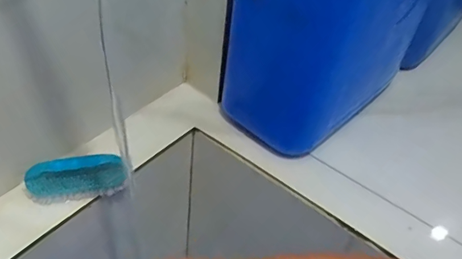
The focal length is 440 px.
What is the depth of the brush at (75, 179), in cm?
55.4
